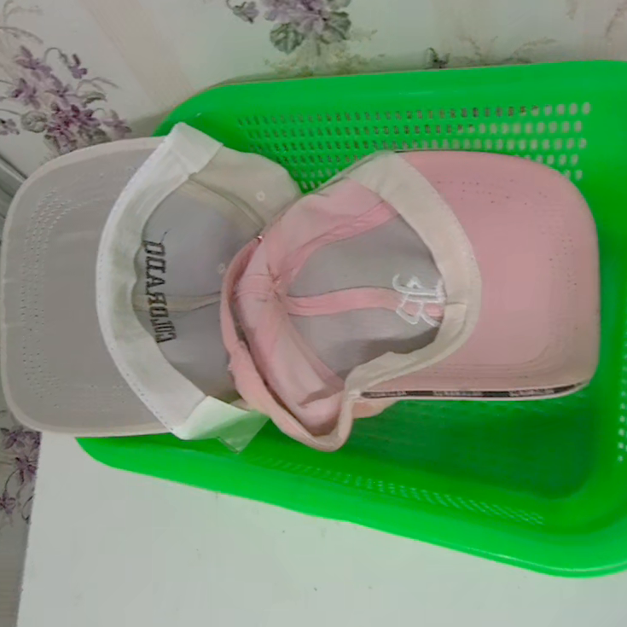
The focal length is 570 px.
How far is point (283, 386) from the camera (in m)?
0.369
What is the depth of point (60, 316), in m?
0.388
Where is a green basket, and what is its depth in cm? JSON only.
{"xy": [557, 486], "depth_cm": 35.0}
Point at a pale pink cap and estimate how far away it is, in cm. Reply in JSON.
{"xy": [420, 280], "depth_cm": 40.8}
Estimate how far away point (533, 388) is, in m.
0.321
